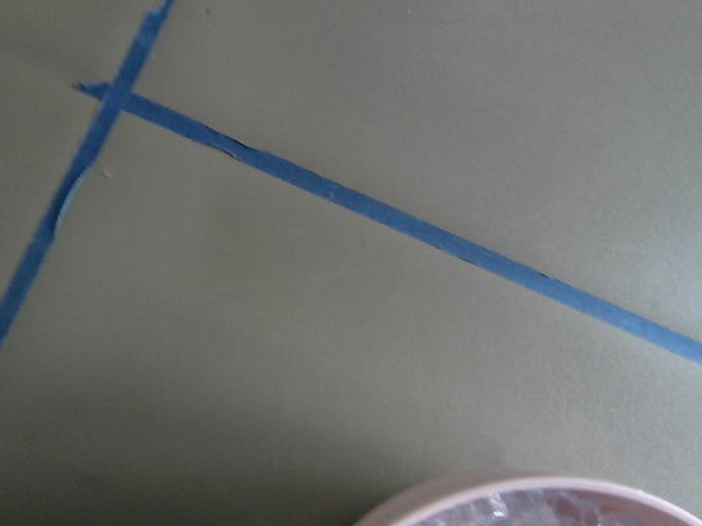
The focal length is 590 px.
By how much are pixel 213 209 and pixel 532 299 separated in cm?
16.5

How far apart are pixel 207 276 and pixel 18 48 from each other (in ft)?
0.47

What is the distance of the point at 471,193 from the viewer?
29.5 cm

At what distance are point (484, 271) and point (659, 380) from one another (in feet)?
0.35

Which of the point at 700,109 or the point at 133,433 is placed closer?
the point at 133,433

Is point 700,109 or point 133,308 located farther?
point 700,109

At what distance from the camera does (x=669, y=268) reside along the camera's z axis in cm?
30.1

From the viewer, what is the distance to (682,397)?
0.977 ft

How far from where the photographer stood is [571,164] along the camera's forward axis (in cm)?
29.9

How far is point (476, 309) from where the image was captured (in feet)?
0.96

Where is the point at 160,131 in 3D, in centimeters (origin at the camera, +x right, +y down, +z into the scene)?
(-9.3, -6.4, 28.6)

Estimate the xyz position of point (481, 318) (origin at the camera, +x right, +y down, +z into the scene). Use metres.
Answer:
(0.065, 0.028, 0.293)

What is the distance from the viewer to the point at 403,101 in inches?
11.60

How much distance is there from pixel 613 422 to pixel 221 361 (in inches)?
7.79

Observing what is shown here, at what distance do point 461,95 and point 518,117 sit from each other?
31mm

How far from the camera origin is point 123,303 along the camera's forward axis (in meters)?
0.28

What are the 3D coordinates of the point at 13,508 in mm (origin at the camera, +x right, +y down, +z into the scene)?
(-158, 115, 276)

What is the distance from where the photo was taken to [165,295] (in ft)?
0.93

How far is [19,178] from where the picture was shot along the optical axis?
0.28 m

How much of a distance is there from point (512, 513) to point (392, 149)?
0.17m

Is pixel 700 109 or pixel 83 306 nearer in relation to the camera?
pixel 83 306
